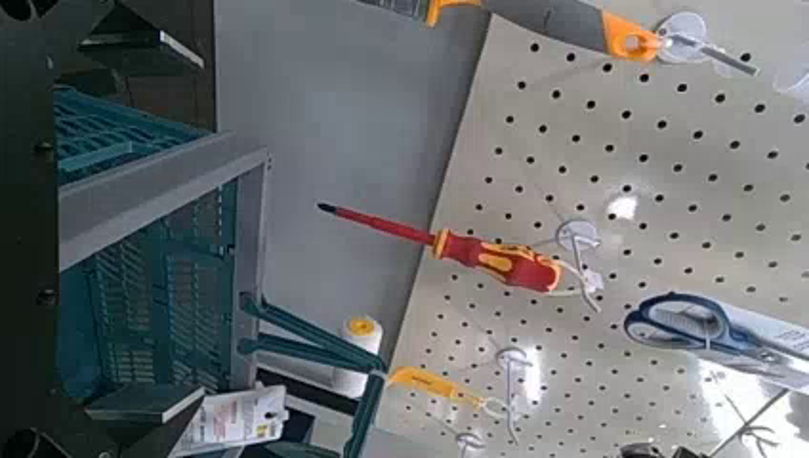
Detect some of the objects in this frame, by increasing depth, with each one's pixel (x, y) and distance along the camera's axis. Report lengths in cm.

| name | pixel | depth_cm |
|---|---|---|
| blue handled scissors | [670, 321] | 31.1 |
| red yellow screwdriver | [512, 266] | 32.4 |
| teal plastic basket | [155, 304] | 33.7 |
| white paper tag | [245, 418] | 36.7 |
| metal pegboard hook | [575, 235] | 38.9 |
| yellow handled tool | [407, 376] | 43.2 |
| white paint roller | [363, 333] | 44.9 |
| metal pegboard hook | [748, 428] | 45.6 |
| metal pegboard hook | [510, 359] | 47.9 |

